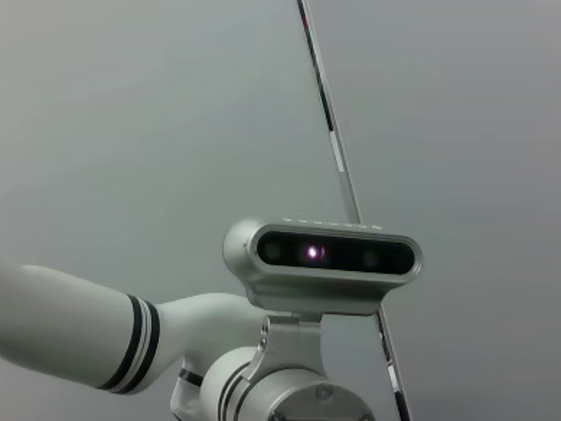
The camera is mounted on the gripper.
depth to pixel (495, 241) (m) ... 0.603
lens-to-pixel (470, 401) distance (m) ... 0.595
depth of pixel (553, 59) (m) ... 0.613
pixel (459, 165) distance to camera (m) ... 0.602
depth gap pixel (407, 136) vs pixel (18, 335) (m) ... 0.191
